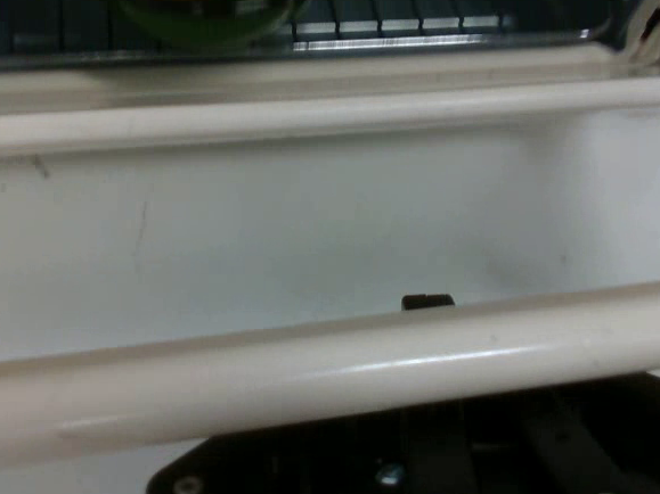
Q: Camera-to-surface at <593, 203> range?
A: 12.1 inches
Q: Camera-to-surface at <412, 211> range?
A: 11.4 inches
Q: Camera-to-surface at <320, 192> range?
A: 11.2 inches
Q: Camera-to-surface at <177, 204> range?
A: 10.7 inches
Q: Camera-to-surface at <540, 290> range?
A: 11.6 inches
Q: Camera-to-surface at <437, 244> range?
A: 11.4 inches
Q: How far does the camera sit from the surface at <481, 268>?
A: 11.5 inches
